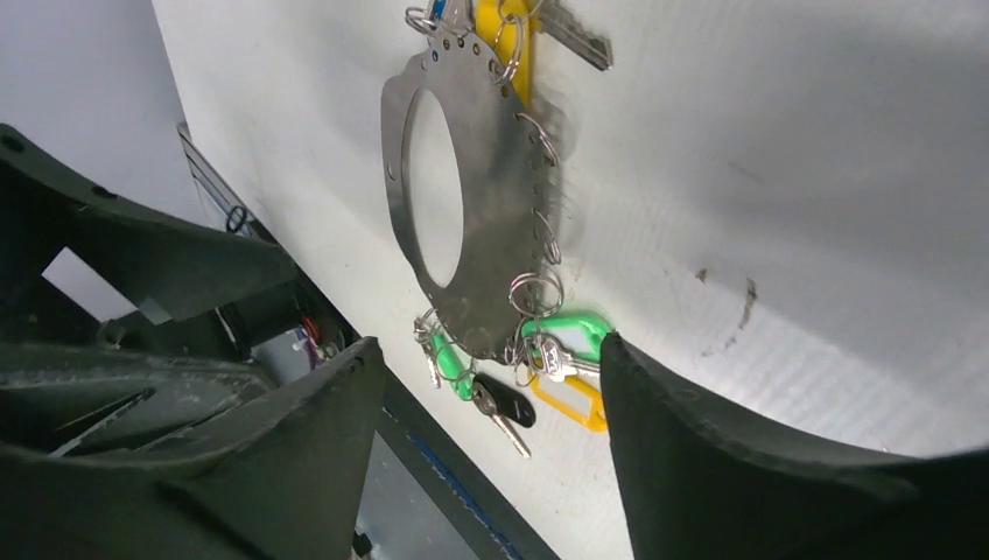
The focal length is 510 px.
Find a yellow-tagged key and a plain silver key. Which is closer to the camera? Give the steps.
Yellow-tagged key: pixel (524, 84), depth: about 18.3 cm
Plain silver key: pixel (482, 399), depth: about 29.8 cm
Compare the depths: 18.3 < 29.8
Answer: yellow-tagged key
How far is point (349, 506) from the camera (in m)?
0.12
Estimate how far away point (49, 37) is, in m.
0.51
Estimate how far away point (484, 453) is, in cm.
33.4
